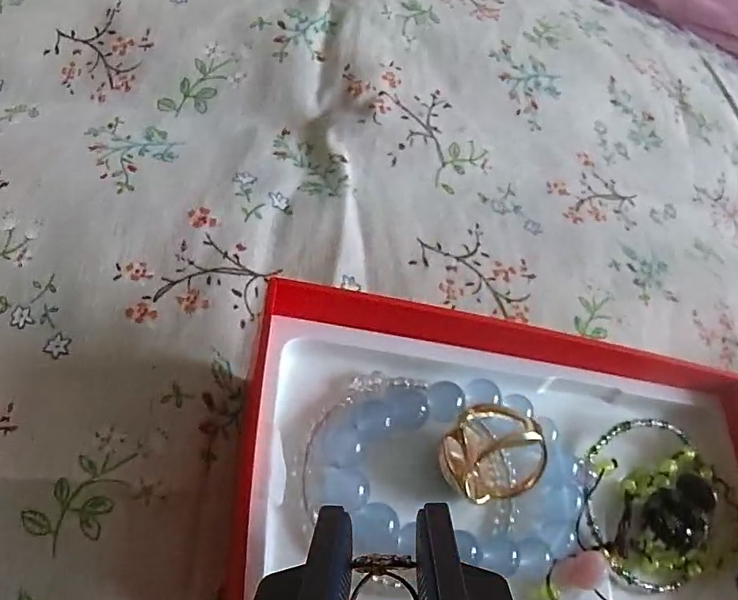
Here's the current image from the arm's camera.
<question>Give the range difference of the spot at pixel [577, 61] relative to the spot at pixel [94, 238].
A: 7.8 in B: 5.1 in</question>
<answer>B</answer>
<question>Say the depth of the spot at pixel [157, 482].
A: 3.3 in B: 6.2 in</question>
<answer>B</answer>
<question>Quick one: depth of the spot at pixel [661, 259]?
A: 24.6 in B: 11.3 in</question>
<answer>B</answer>
